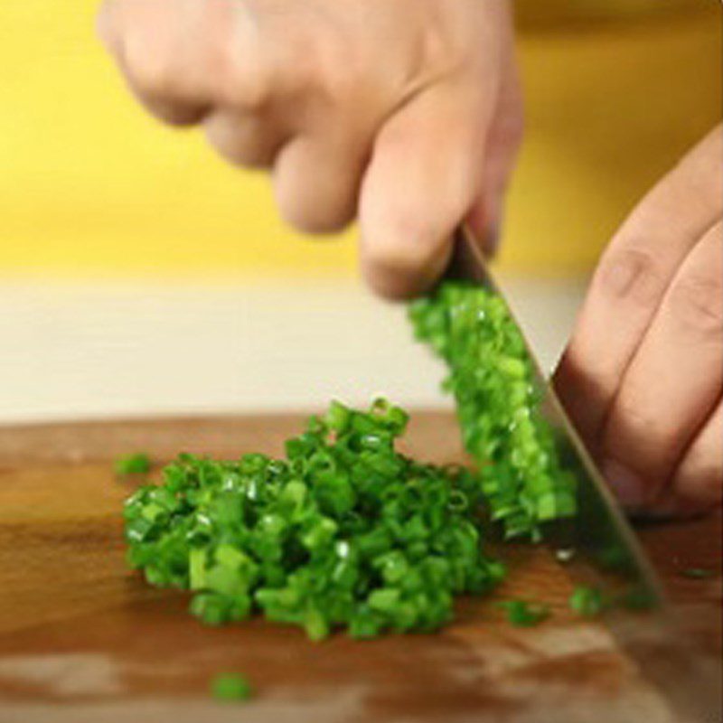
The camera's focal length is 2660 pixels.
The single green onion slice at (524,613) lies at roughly 54.7 centimeters from the camera.
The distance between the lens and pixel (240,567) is 54.0 centimeters.
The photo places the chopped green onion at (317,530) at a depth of 53.7 centimeters.
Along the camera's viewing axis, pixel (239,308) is 76.8 centimeters out.
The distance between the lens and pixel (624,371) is 60.8 centimeters.
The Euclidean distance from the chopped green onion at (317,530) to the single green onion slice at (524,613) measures 4.7 centimeters.
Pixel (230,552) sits 54.0 centimeters from the camera.
